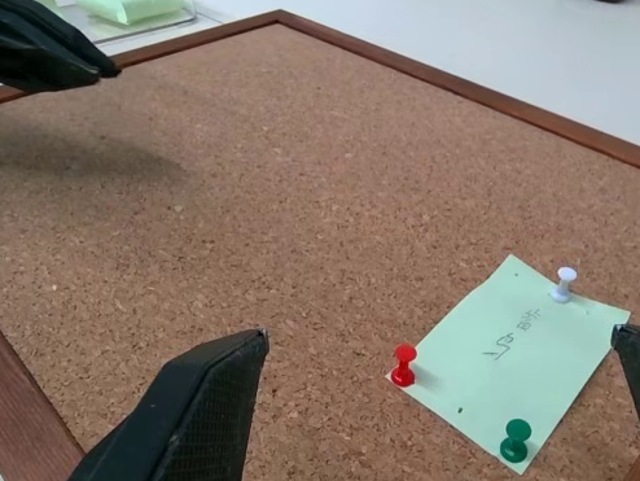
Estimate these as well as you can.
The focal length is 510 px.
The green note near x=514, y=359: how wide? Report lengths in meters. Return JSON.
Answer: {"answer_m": 0.049}
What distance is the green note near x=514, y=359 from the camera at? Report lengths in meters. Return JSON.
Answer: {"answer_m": 0.164}
